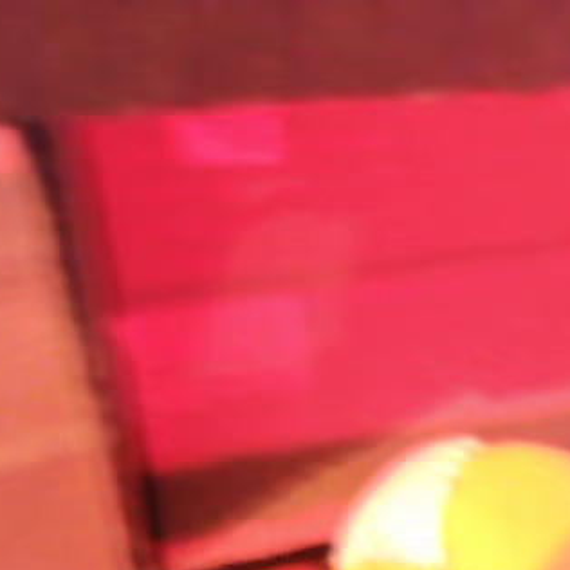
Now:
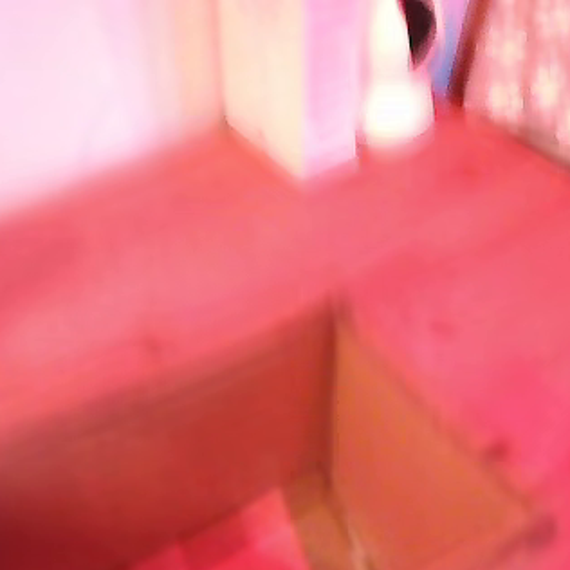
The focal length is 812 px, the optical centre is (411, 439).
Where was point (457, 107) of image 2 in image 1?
out of view
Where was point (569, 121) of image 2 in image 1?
out of view
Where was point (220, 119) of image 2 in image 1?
out of view
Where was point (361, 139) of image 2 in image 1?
out of view
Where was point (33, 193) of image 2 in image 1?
out of view
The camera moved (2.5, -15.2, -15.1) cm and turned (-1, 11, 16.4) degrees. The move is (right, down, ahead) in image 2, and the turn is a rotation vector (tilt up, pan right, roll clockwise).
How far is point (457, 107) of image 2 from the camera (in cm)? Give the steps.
Match in image 1: out of view, so can't triangulate
Depth ≈ 70.7 cm
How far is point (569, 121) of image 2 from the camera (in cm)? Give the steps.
Match in image 1: out of view, so can't triangulate
Depth ≈ 65.3 cm
